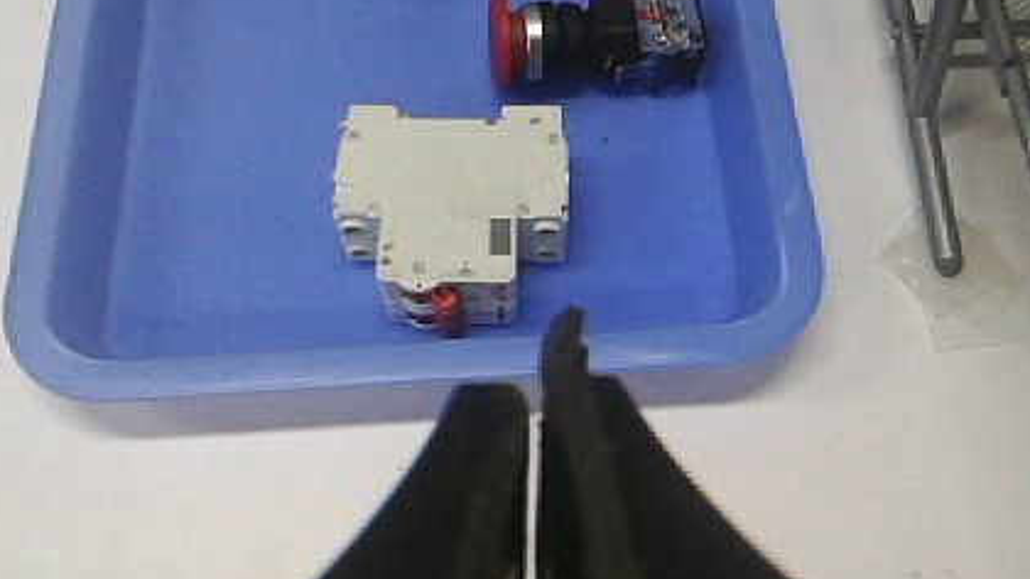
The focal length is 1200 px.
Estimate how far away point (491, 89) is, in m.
0.45
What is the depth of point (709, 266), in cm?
41.6
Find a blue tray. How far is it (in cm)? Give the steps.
Pixel: (177, 266)
Edges: (49, 47), (772, 8)
Size in the image = √((772 - 49)² + (47 - 8)²) = 724 px
Physical size ≈ 25.8 cm
Depth = focal length · physical size / size in the image = 1200 · 25.8 / 724 = 42.8 cm
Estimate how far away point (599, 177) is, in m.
0.43
